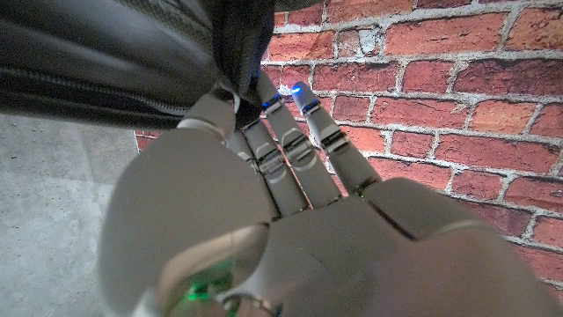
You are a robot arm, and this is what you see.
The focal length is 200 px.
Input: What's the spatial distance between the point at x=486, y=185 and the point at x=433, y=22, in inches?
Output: 13.4 inches
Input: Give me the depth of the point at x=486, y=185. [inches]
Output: 17.0 inches
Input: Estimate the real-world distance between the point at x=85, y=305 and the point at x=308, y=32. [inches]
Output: 54.1 inches
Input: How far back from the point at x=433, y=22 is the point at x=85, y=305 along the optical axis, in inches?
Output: 20.1 inches
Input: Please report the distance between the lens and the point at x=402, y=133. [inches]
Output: 18.5 inches
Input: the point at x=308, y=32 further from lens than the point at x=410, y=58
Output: yes
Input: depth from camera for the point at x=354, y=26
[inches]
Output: 17.6 inches
